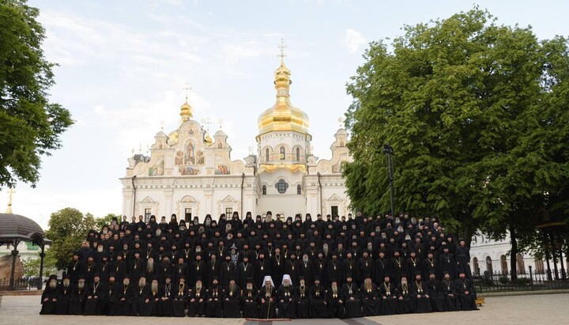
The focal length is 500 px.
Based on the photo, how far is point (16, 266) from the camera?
29.2 metres

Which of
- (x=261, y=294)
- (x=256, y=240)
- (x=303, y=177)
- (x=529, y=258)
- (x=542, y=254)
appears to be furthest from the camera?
(x=303, y=177)

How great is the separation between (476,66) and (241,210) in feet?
86.7

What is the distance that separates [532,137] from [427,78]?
15.8 feet

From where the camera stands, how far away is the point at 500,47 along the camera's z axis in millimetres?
19969

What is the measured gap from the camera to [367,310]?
41.8 feet

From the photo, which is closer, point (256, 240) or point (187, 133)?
point (256, 240)

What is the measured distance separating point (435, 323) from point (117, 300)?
810 cm

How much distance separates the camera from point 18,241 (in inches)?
868

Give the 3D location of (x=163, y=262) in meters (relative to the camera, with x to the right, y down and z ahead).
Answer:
(-3.45, 2.83, 14.26)

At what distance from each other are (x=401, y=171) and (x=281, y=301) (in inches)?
378

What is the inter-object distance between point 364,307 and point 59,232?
42.3m

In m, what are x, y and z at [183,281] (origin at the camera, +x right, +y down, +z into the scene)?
(-2.69, 3.17, 13.41)

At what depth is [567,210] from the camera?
18.7 meters

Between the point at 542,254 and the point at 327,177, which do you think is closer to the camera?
the point at 542,254

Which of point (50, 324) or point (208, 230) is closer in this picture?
point (50, 324)

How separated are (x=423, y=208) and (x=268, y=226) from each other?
678 centimetres

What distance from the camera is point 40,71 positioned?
1580 centimetres

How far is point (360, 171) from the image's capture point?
2339 centimetres

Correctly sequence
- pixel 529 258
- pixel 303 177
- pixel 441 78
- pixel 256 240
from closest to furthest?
pixel 256 240
pixel 441 78
pixel 529 258
pixel 303 177

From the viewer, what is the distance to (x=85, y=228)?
160 ft

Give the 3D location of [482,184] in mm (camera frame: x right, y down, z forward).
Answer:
(7515, 840, 19031)

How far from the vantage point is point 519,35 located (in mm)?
20109
